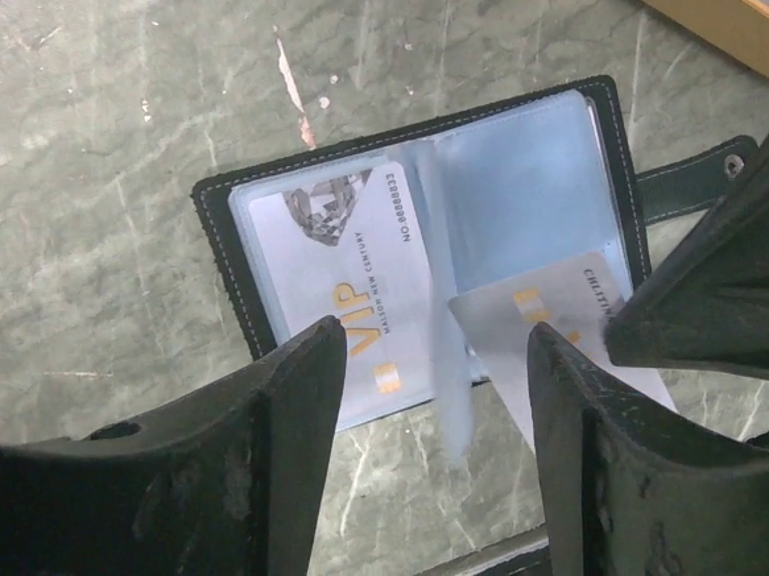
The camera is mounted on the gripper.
If you cut the photo in half but wanted to keep the part of the orange tray at pixel x=679, y=3, which half would you keep, left or right? Answer: right
Would panning the wrist camera slightly right bring the black card holder at pixel x=231, y=240 nearer the image centre? Answer: no
